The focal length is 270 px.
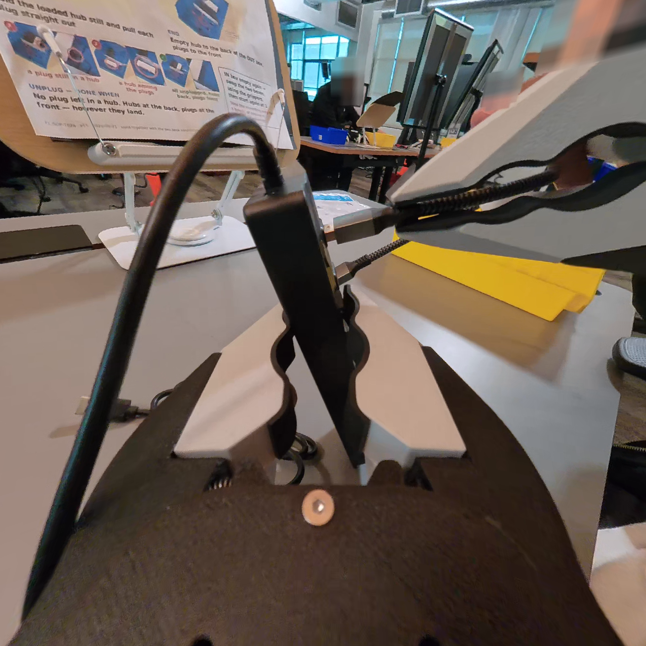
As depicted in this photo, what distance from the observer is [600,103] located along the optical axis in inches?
3.15

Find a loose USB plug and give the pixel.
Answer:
(122, 410)

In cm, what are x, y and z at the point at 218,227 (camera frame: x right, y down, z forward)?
(-19.1, -17.6, 49.7)

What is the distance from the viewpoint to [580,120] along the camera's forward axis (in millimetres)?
83

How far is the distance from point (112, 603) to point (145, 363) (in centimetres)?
23.8

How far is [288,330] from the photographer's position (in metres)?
0.105

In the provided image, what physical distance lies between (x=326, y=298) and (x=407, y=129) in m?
4.913

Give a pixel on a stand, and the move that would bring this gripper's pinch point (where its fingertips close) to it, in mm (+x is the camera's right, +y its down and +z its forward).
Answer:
(195,153), offset (-27, -21, -96)

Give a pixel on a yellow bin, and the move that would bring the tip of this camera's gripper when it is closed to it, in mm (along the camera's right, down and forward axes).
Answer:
[489, 276], offset (246, -54, 247)

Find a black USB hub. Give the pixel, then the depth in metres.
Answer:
[297, 265], 0.094 metres

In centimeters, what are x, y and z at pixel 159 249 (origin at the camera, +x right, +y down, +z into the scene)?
(-3.4, -1.5, 5.6)

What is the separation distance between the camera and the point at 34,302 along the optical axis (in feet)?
0.935

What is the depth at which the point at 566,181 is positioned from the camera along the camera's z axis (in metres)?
0.135

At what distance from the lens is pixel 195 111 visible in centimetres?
30.5

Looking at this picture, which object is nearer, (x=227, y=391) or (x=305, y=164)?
(x=227, y=391)

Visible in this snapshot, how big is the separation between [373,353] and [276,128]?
1.353 ft

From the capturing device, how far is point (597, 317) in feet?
1.322

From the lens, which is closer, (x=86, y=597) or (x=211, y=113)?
(x=86, y=597)

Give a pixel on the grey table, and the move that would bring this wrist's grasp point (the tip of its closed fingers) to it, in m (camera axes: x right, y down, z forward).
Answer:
[105,314], offset (-0.228, 0.006, 0.131)

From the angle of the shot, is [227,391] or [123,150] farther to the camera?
[123,150]

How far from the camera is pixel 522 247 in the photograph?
0.105 m

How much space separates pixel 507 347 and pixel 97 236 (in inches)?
23.58
